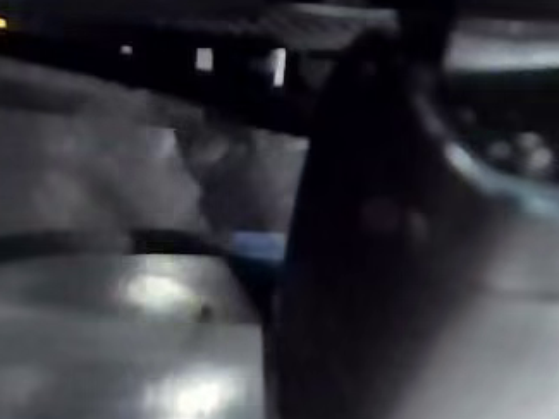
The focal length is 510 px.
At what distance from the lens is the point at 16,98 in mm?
79

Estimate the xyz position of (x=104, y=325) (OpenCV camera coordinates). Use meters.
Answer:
(-0.035, 0.023, 0.100)

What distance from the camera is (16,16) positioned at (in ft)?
0.23

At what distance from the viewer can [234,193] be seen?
93mm

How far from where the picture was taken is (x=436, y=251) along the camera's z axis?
57mm

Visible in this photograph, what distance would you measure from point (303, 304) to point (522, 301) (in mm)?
29

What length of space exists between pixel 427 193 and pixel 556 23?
20 millimetres

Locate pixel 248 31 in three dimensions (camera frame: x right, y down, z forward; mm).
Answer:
(-5, -28, 78)

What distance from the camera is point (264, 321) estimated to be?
10.5cm

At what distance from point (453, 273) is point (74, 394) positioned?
81 mm

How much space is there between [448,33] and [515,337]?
0.03 meters

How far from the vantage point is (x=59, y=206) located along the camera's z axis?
8.7 centimetres

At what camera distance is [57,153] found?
0.268 feet

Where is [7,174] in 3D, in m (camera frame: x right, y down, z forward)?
(-0.047, -0.006, 0.082)

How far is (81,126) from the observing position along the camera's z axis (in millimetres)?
81

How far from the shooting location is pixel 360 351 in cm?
7.0

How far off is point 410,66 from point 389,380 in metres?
0.04

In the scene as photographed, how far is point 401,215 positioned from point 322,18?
2.8cm
